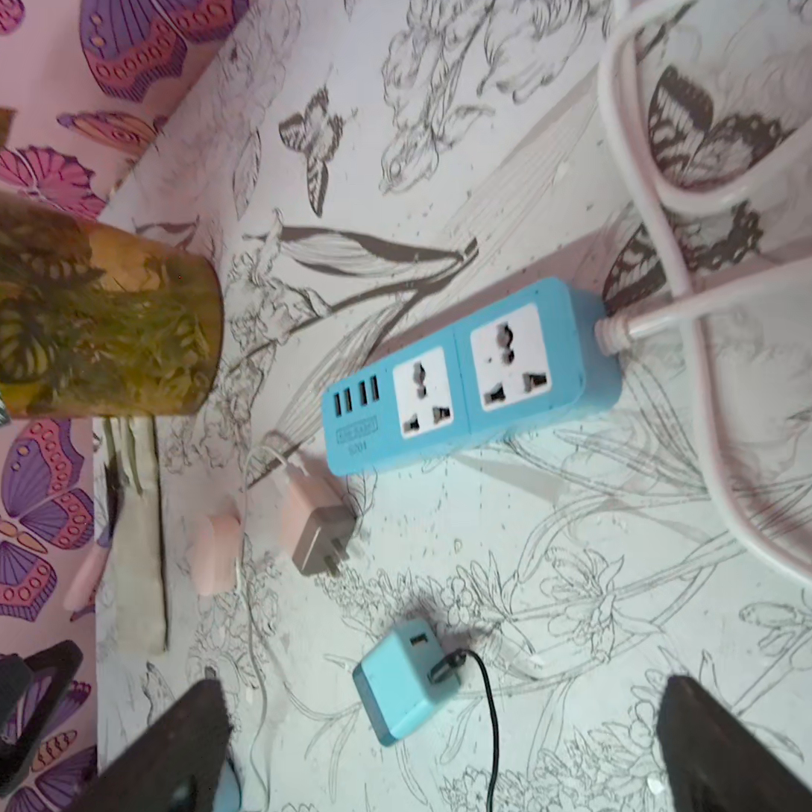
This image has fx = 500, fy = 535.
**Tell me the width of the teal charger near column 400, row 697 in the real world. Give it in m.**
0.049

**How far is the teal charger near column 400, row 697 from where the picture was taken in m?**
0.248

